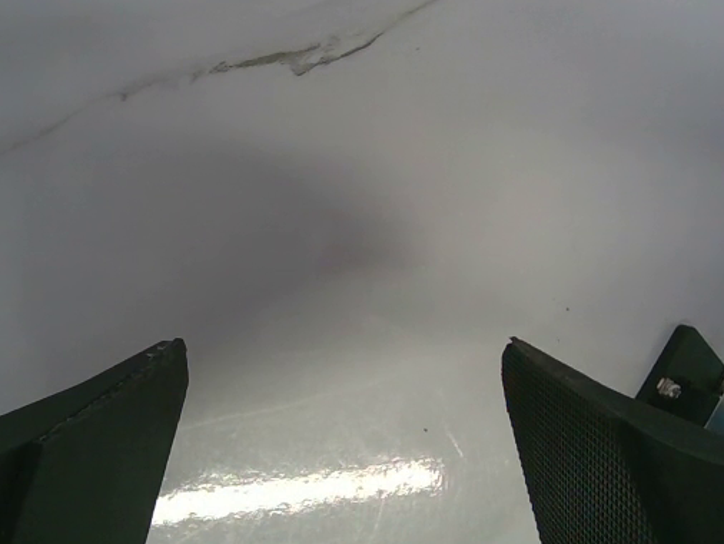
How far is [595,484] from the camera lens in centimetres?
9.0

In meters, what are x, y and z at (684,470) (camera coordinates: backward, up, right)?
(-0.065, -0.023, 0.037)

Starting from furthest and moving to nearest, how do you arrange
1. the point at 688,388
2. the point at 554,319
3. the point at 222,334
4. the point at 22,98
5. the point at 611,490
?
the point at 688,388
the point at 554,319
the point at 222,334
the point at 22,98
the point at 611,490

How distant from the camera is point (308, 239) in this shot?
16.8 centimetres

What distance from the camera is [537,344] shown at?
0.695 ft

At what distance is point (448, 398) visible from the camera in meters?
0.196

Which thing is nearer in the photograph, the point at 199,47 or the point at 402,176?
the point at 199,47

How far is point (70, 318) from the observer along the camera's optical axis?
0.465ft

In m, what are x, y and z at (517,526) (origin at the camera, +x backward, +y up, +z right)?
(-0.216, -0.098, 0.060)

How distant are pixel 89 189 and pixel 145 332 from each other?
0.040 m

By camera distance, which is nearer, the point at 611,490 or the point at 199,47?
the point at 611,490

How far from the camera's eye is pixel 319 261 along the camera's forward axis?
17.0 centimetres

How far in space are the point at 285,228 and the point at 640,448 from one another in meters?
0.113

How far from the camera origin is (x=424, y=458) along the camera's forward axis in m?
0.194

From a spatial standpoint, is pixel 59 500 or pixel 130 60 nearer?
pixel 59 500

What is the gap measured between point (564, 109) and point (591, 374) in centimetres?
10.4

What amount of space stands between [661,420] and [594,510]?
0.018 meters

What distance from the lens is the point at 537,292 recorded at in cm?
20.9

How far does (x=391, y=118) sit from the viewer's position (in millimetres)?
176

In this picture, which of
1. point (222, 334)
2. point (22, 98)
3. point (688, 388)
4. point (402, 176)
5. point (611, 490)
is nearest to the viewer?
point (611, 490)

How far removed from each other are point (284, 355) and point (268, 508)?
0.048 m

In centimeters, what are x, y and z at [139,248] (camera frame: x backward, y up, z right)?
(-14.8, 0.6, -5.9)
